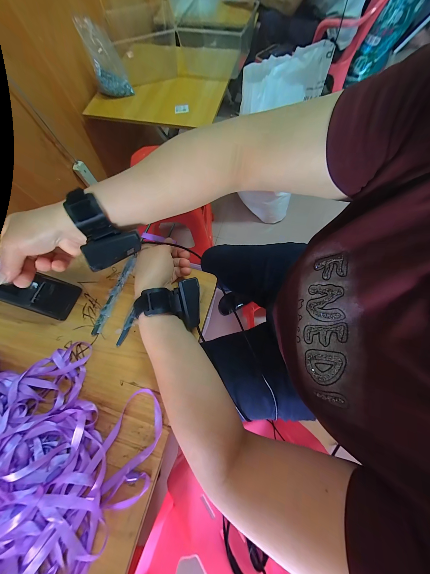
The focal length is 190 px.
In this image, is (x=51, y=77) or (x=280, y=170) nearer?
(x=280, y=170)

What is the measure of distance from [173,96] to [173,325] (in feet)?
3.939

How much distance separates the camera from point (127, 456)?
0.261 metres

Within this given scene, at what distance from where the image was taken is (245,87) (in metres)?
0.708

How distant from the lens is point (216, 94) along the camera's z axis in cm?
95.2

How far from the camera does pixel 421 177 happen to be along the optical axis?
143 millimetres

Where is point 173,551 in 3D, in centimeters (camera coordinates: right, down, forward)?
(-10.2, 65.1, 48.0)

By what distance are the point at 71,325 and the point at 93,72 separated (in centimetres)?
123.3

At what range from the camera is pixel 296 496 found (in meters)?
0.171

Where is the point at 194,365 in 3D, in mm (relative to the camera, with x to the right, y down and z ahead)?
(-29, 108, 267)

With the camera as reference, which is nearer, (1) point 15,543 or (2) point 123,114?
(1) point 15,543

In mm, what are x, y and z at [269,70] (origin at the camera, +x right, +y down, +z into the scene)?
(214, -847, 763)

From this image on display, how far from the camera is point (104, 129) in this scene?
0.989 meters

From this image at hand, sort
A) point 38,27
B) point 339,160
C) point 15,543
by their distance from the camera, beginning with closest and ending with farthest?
point 339,160
point 15,543
point 38,27

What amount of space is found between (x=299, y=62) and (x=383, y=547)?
123.4 cm

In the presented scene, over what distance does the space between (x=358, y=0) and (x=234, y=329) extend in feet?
6.082

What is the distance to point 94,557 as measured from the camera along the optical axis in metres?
0.219

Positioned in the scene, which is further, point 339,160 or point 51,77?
point 51,77

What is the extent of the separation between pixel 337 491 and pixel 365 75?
2.330 meters

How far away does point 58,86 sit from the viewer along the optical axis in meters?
0.818

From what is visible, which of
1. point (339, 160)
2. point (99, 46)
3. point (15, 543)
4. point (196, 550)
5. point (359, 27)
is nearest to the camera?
point (339, 160)

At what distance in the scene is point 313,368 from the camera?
0.784 ft

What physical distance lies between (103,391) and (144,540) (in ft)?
3.367
